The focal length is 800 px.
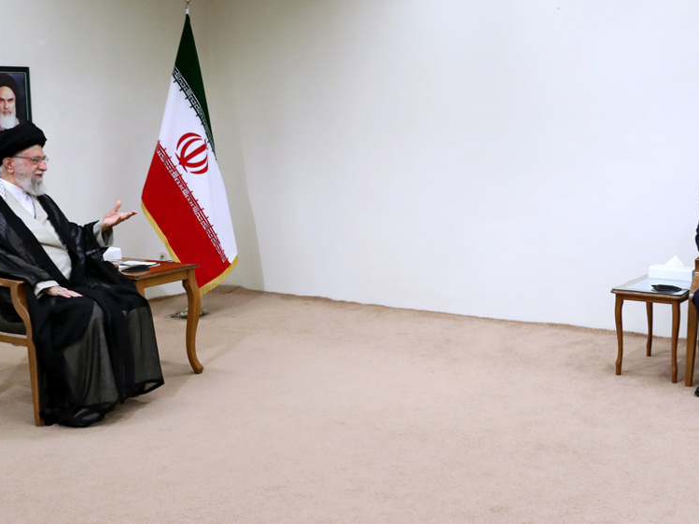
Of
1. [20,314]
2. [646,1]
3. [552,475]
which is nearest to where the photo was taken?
[552,475]

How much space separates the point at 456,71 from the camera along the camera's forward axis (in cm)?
544

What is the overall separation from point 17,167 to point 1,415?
3.79ft

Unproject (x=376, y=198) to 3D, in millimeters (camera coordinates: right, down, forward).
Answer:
(203, -477, 5970)

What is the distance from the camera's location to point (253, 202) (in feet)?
21.8

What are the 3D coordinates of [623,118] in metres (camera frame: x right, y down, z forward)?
(1.67, -0.88, 4.81)

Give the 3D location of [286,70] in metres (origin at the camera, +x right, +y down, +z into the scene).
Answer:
(-0.49, -1.50, 6.29)

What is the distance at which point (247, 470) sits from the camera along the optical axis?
303cm

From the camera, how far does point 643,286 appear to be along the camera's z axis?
408 centimetres

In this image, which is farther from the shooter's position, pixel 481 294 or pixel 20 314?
pixel 481 294

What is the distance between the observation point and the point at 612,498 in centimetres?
267

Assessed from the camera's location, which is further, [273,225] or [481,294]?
[273,225]

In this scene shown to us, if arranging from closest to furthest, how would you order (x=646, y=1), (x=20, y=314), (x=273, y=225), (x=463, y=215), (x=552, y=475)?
(x=552, y=475) → (x=20, y=314) → (x=646, y=1) → (x=463, y=215) → (x=273, y=225)

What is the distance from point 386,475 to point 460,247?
2897 millimetres

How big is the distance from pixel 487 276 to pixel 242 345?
1.75 meters

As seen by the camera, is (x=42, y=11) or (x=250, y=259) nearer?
(x=42, y=11)

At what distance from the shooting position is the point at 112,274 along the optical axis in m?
4.02

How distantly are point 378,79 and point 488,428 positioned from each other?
321 centimetres

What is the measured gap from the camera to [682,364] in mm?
4237

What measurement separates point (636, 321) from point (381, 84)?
8.05ft

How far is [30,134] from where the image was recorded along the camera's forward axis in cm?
378

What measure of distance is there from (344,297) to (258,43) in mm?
2141

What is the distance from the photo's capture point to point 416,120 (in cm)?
569
